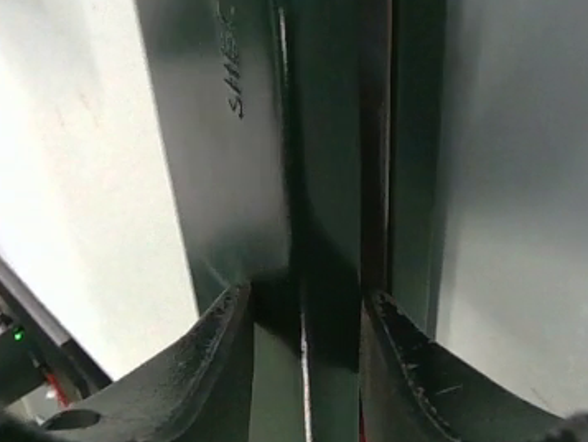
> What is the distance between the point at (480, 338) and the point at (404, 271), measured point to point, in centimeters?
3.2 cm
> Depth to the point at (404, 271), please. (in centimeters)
Maybe 13.7 cm.
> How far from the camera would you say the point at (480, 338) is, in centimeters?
I'd estimate 15.3 cm.
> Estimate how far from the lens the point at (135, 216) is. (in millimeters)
Its depth is about 288 mm.
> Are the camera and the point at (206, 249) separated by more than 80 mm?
yes
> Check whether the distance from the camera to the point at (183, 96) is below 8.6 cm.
no
